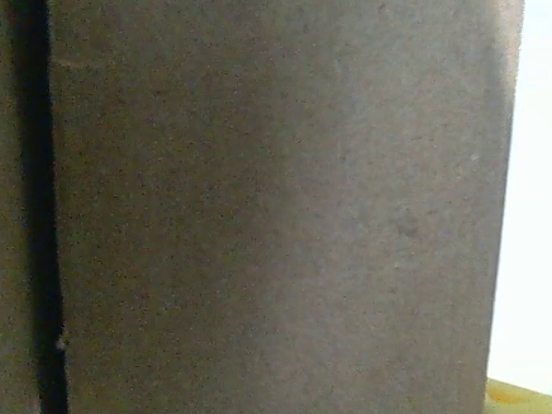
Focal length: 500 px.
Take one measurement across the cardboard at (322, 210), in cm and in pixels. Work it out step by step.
True size ~ 4.9 cm
Edge pixels: (58, 210), (500, 210)
Apparent size = 500 - 58 = 442 px
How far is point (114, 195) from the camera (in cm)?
5.2
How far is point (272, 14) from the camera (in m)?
0.05
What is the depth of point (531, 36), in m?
0.20
